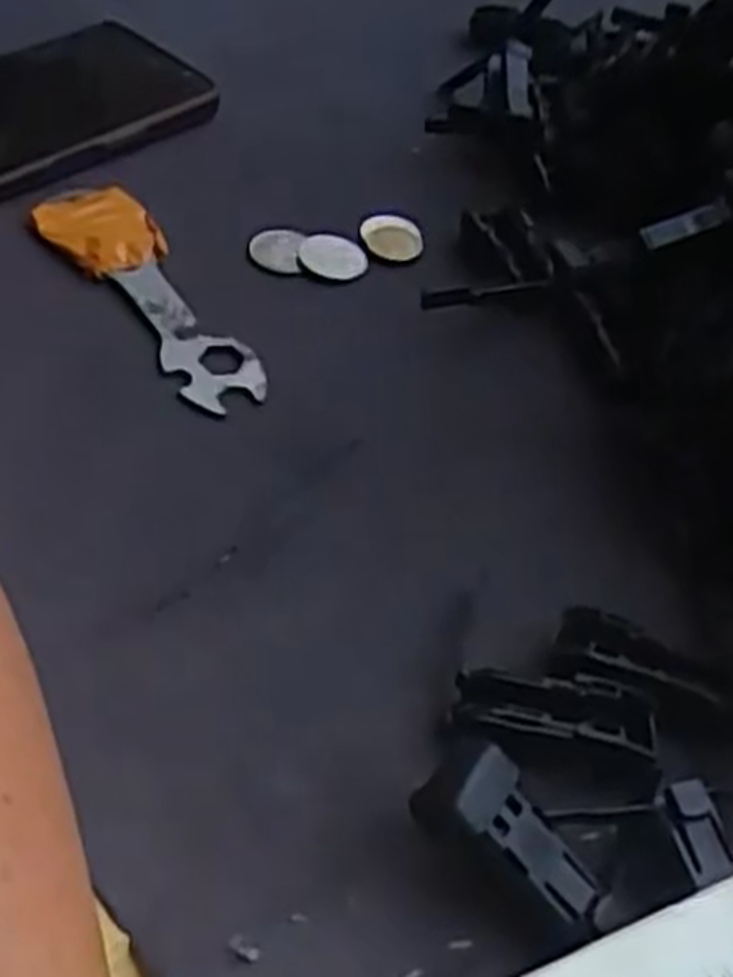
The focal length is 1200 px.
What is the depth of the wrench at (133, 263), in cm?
40.7
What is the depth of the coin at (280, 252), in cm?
43.0
